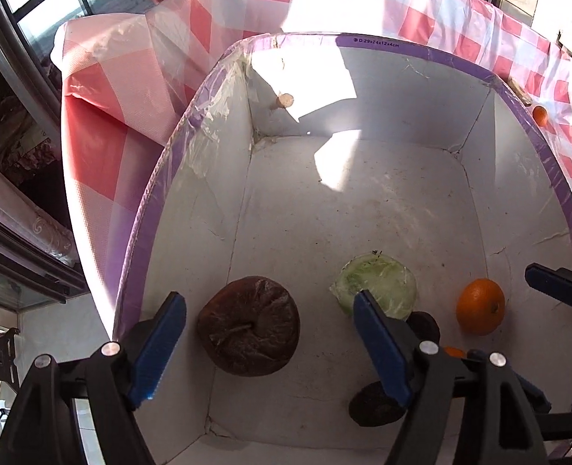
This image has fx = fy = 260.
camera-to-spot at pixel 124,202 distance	112mm
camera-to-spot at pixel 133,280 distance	99mm
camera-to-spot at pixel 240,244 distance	226mm
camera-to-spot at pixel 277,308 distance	151mm
